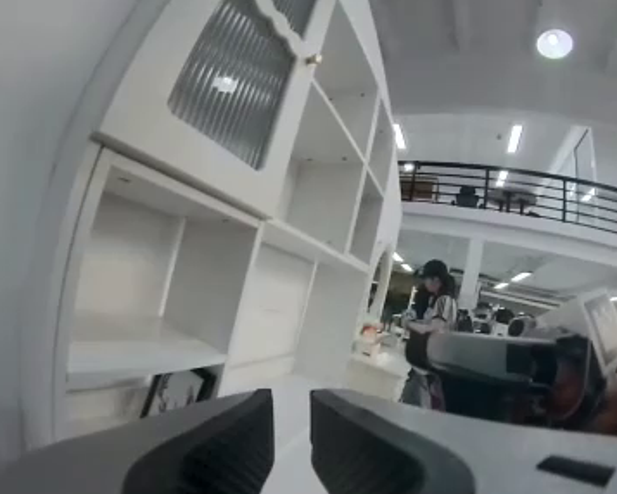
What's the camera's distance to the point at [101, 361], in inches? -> That's 10.0 inches.
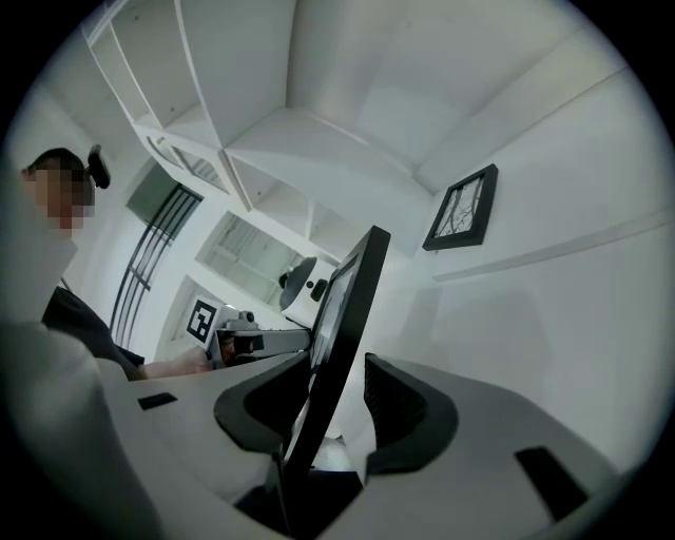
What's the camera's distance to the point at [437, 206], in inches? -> That's 13.4 inches.
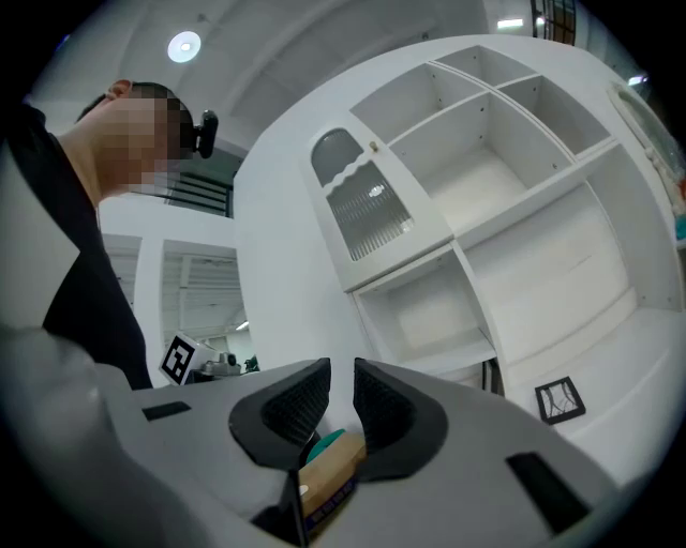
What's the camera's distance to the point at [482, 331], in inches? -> That's 13.8 inches.
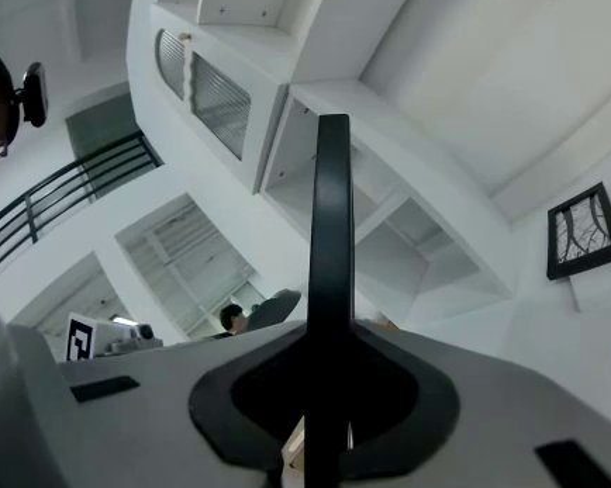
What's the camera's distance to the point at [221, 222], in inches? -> That's 69.1 inches.
